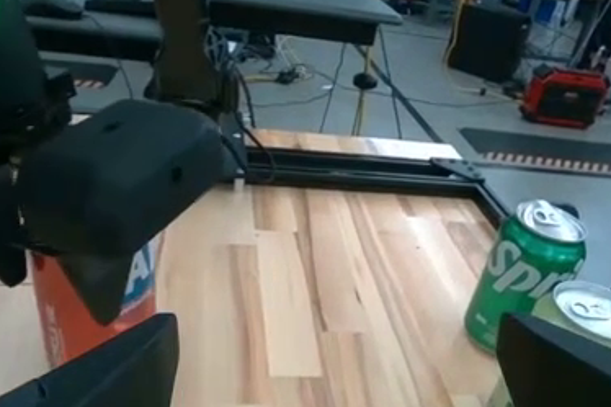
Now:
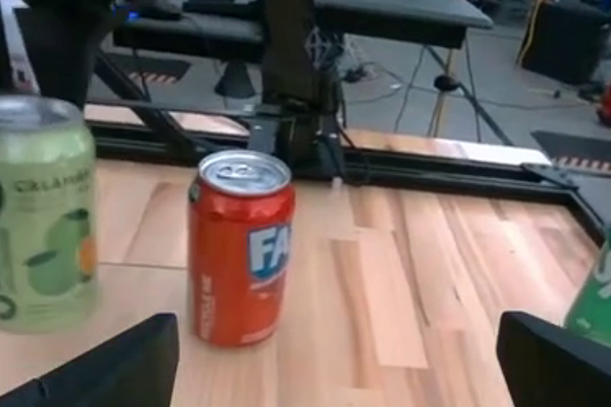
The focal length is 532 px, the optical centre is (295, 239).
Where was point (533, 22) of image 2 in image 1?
[457, 22]
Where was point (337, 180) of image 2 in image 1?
[239, 182]
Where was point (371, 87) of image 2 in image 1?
[304, 88]
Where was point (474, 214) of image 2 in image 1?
[381, 212]
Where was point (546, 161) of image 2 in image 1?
[458, 155]
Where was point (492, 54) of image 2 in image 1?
[420, 54]
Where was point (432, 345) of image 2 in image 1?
[328, 351]
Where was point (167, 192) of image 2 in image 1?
hidden
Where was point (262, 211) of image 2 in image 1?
hidden
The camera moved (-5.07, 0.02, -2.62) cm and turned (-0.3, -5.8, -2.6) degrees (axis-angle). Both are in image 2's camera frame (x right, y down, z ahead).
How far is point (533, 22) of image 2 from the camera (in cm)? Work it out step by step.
Same point in image 1: (457, 22)
Lens distortion: small
Without the rotation = (457, 22) rotated by (0.3, 5.8, 2.6) degrees = (529, 20)
Shift in x = 529 − 533 = -4 px, too small to triangulate
Estimated depth ≈ 406.1 cm
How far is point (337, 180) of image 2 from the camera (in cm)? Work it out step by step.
Same point in image 1: (239, 182)
Lens distortion: small
Without the rotation = (239, 182) rotated by (0.3, 5.8, 2.6) degrees = (296, 178)
Shift in x = 296 − 337 = -41 px
Pixels from centre = 296 − 295 = 1 px
Depth = (focal length × move right − pixels from centre × move ahead) / shift = (532 × (-5.07) − 1 × (-2.62)) / (-41) = (-2697.24 − (-2.62)) / (-41) = -2694.62 / (-41) = 65.7 cm
